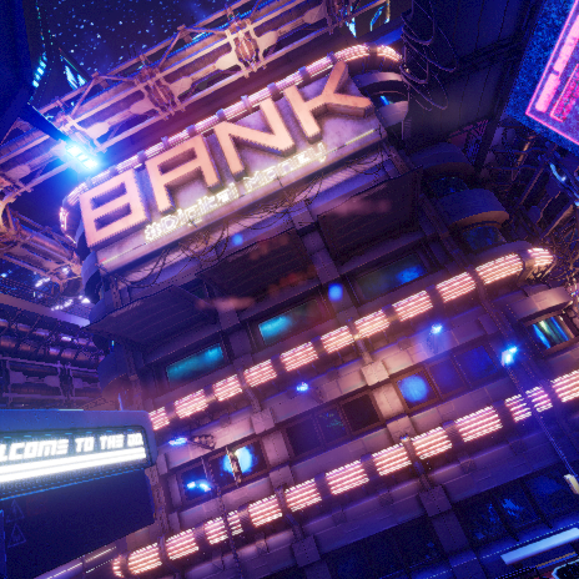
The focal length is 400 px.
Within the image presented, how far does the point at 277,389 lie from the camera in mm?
17180

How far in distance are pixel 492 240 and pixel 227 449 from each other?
1472cm

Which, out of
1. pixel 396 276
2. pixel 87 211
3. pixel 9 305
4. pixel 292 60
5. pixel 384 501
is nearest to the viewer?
pixel 384 501

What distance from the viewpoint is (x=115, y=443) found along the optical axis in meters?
6.04

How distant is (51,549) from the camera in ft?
14.2

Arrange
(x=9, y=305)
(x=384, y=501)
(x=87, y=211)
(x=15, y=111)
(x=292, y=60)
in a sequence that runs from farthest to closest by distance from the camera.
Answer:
(x=292, y=60) → (x=9, y=305) → (x=87, y=211) → (x=384, y=501) → (x=15, y=111)

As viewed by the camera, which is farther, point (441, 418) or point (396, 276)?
point (396, 276)

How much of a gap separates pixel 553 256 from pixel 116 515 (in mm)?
18495

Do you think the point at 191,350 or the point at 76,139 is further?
the point at 76,139

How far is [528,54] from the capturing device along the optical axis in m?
13.9

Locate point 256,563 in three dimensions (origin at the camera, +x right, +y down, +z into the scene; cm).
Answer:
(-126, 1013, 1562)

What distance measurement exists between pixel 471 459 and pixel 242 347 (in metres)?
9.95

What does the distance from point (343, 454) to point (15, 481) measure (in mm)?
13349

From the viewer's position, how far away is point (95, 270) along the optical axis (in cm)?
2133

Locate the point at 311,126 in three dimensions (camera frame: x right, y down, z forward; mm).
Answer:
(1018, -7781, 18490)

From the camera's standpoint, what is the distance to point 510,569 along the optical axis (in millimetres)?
13847

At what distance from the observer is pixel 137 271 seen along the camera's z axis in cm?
1971

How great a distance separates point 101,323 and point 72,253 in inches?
702

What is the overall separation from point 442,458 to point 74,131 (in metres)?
22.5

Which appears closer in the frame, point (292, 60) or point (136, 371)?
point (136, 371)

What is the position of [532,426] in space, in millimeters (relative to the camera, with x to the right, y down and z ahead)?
(8643, 4812, 14883)

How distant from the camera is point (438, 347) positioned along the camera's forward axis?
16167mm

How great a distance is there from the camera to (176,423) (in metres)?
17.3
